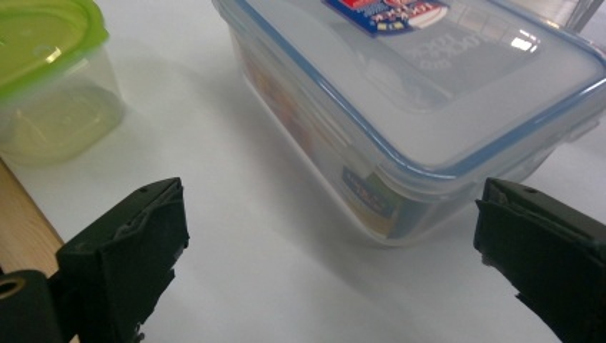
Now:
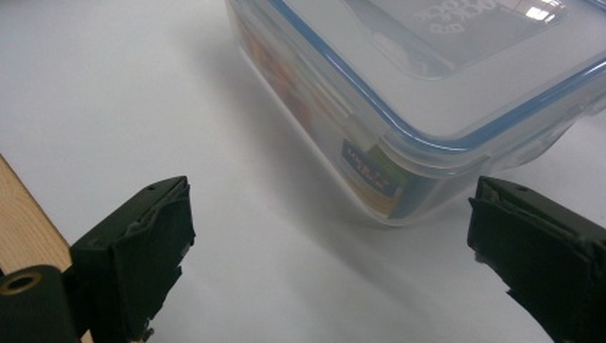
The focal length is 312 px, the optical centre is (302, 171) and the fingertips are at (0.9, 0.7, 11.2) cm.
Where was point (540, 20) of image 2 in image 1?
[525, 51]
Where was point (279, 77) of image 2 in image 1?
[282, 106]
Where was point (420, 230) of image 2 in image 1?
[417, 250]
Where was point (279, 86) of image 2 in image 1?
[282, 113]
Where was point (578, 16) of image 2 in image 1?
[555, 52]
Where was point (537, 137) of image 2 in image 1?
[519, 164]
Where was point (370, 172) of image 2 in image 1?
[369, 195]
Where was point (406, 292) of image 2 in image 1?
[402, 309]
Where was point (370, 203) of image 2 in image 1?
[369, 224]
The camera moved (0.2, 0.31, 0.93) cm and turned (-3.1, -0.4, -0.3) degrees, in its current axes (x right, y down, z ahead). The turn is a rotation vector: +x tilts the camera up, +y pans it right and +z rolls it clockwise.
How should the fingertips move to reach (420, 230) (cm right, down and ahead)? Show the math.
Match in image 1: (417, 250)
Lens distortion: small
Corrected for the turn = (417, 250) rotated by (3.1, 0.4, 0.3) degrees = (418, 233)
Disparity in y = 233 - 230 = 3 px, too small to triangulate
Depth ≈ 14.9 cm
Right of the camera = (x - centre x) · depth / focal length = (420 - 302) · 14.9 / 312 = 5.6 cm
Down from the camera = (y - centre y) · depth / focal length = (230 - 171) · 14.9 / 312 = 2.8 cm
Offset = (right, down, depth) - fingertips = (5.6, 2.8, 14.9) - (0.9, 0.7, 11.2) = (4.7, 2.1, 3.7) cm
If I closed now, would that point be between the fingertips? no
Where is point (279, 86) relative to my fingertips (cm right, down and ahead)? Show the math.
Match in image 1: (282, 113)
Lens distortion: small
Corrected for the turn = (282, 113) rotated by (3.1, 0.4, 0.3) degrees = (284, 95)
Disparity in y = 95 - 86 = 9 px, too small to triangulate
Depth ≈ 17.9 cm
Right of the camera = (x - centre x) · depth / focal length = (279 - 302) · 17.9 / 312 = -1.3 cm
Down from the camera = (y - centre y) · depth / focal length = (86 - 171) · 17.9 / 312 = -4.9 cm
Offset = (right, down, depth) - fingertips = (-1.3, -4.9, 17.9) - (0.9, 0.7, 11.2) = (-2.2, -5.6, 6.7) cm
If I closed now, would that point be between the fingertips? no
